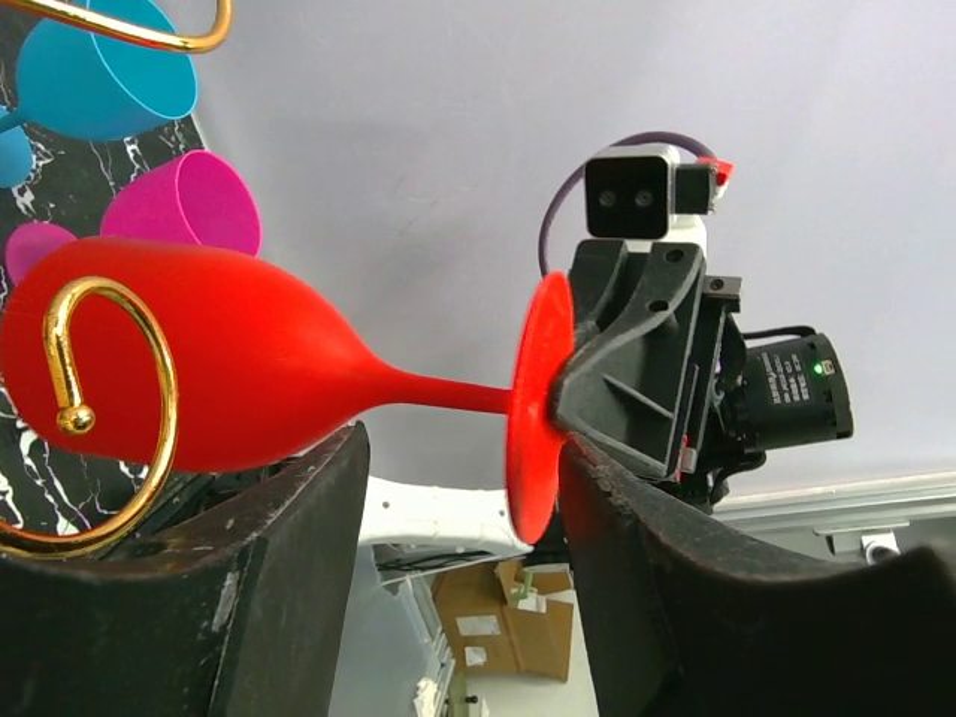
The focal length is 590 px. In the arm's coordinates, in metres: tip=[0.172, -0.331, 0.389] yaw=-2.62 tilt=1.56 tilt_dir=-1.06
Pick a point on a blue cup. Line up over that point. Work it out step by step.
Blue cup: at (94, 88)
Spot straight below the gripper: (460, 436)
Error right in the image: about -0.042 m
Error up in the image: about 0.260 m
Image right, in the arm's axes = (cos(yaw), sin(yaw)) = (cos(-2.62), sin(-2.62)) = (-0.867, -0.498)
Image up, in the arm's axes = (-sin(yaw), cos(yaw)) = (0.498, -0.867)
Move = error right * image right + error up * image up = -0.042 * (-0.867, -0.498) + 0.260 * (0.498, -0.867) = (0.166, -0.205) m
Goal = tip + move = (0.172, -0.331) + (0.166, -0.205) = (0.338, -0.536) m
Length of the move = sqrt(0.166^2 + (-0.205)^2) = 0.264 m
Lined up to begin with (within 0.02 m)? 0.264 >= 0.02, so no
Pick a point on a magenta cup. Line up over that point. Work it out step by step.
Magenta cup: at (194, 200)
Spot straight below the gripper: (460, 436)
Error right in the image: about 0.053 m (measured in the arm's xy plane; from this camera angle, the point appears left of the landing spot)
Error up in the image: about 0.280 m
Image right, in the arm's axes = (cos(yaw), sin(yaw)) = (cos(-2.62), sin(-2.62)) = (-0.867, -0.498)
Image up, in the arm's axes = (-sin(yaw), cos(yaw)) = (0.498, -0.867)
Move = error right * image right + error up * image up = 0.053 * (-0.867, -0.498) + 0.280 * (0.498, -0.867) = (0.093, -0.269) m
Goal = tip + move = (0.172, -0.331) + (0.093, -0.269) = (0.265, -0.600) m
Length of the move = sqrt(0.093^2 + (-0.269)^2) = 0.285 m
Lined up to begin with (within 0.02 m)? 0.285 >= 0.02, so no
